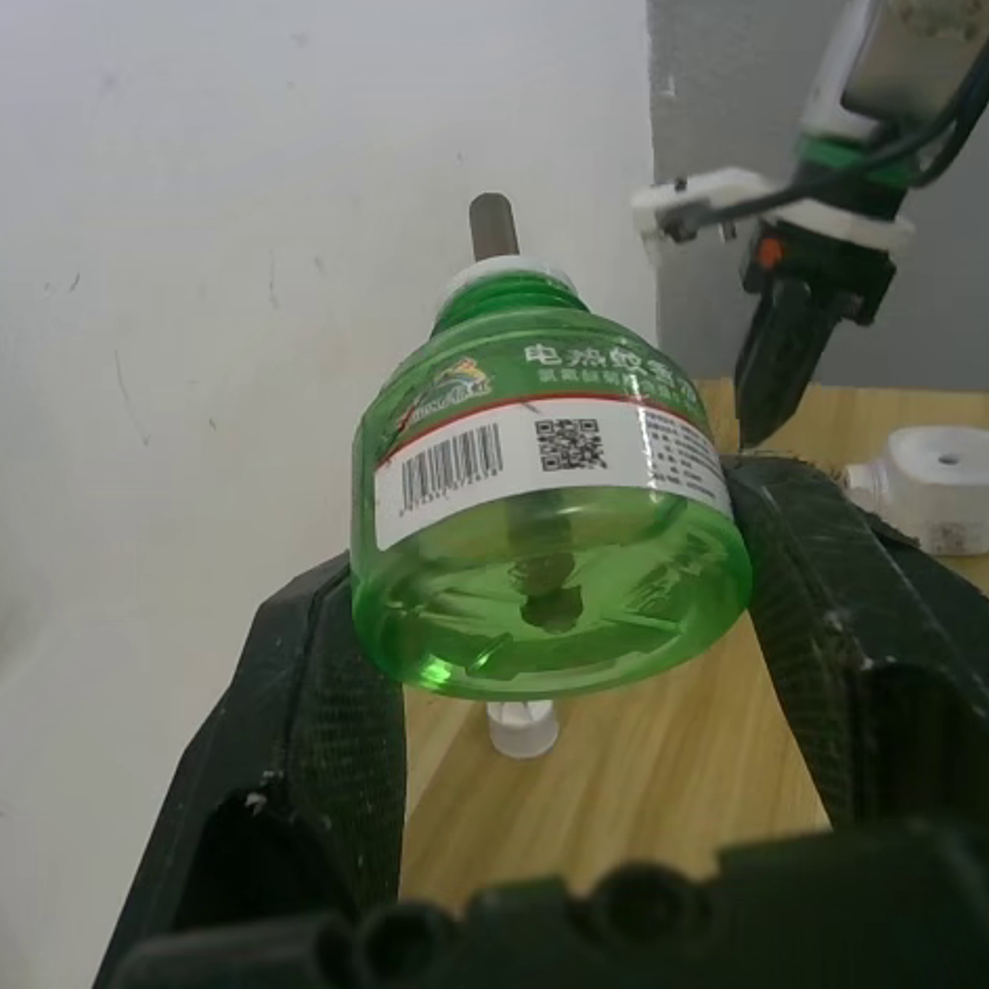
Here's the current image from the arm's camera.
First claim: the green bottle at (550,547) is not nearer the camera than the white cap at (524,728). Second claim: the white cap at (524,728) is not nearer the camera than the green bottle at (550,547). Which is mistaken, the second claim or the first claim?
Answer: the first claim
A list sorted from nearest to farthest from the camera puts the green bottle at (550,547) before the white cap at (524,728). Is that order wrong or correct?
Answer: correct
